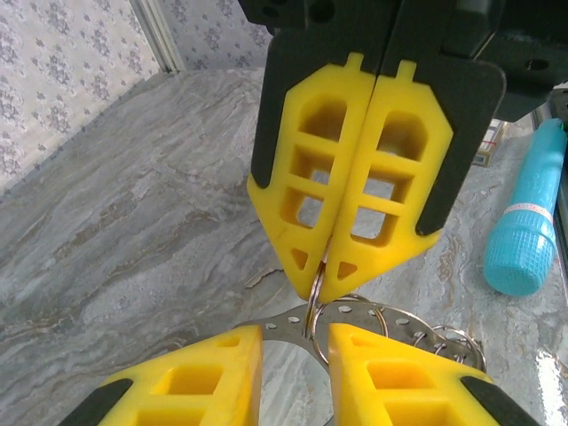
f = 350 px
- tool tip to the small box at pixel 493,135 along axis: 30.7cm
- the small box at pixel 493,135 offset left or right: right: 21.7cm
